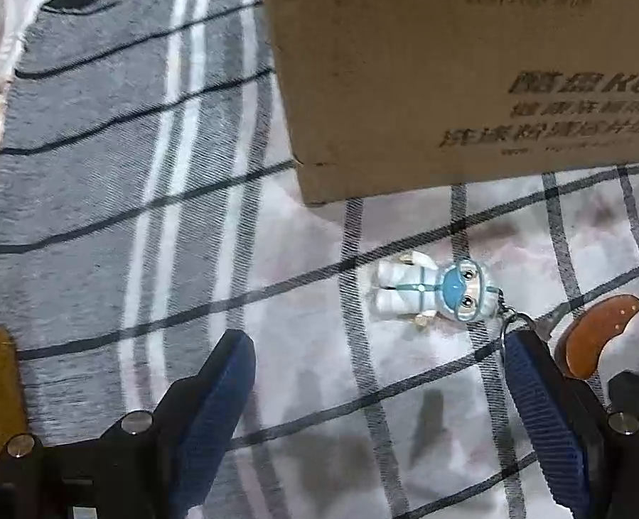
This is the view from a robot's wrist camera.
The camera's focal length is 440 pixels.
What's the depth of point (534,493) in this frame, in centimeters? Digits only. 16
What's the depth of point (305,15) in this frame, in centimeters? Digits only. 8
What's the depth of point (291,25) in this frame, in centimeters? Digits only. 9
What's the depth of point (84,233) in this frame, in centimeters? Digits only. 20
What's the depth of point (453,234) in this frame, in centimeters? Digits only. 19
What's the depth of point (459,439) in this frame, in centimeters? Digits only. 17
Tell me the distance between the camera and point (82,264). Use centimeters. Digits only. 20
